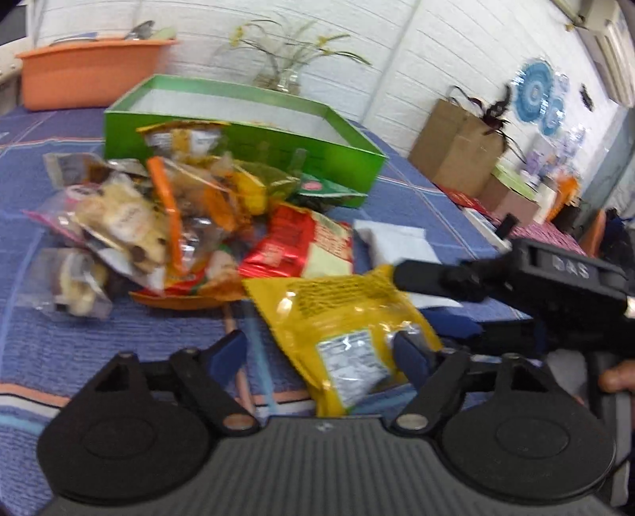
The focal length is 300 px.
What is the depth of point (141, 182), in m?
0.192
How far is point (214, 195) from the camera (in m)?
0.148
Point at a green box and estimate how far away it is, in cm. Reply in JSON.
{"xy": [292, 122], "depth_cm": 42.4}
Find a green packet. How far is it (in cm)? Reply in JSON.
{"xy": [316, 194], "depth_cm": 23.2}
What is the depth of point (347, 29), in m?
0.564
